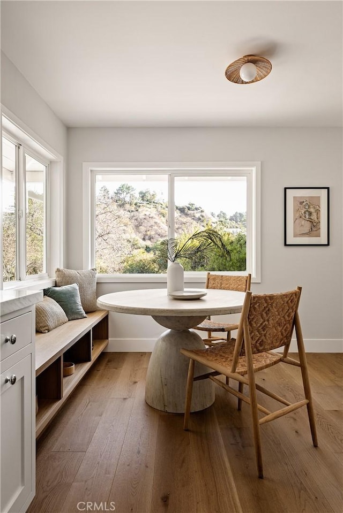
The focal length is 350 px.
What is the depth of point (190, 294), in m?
2.330
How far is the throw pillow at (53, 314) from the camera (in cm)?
279.7
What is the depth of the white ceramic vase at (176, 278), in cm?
253.3
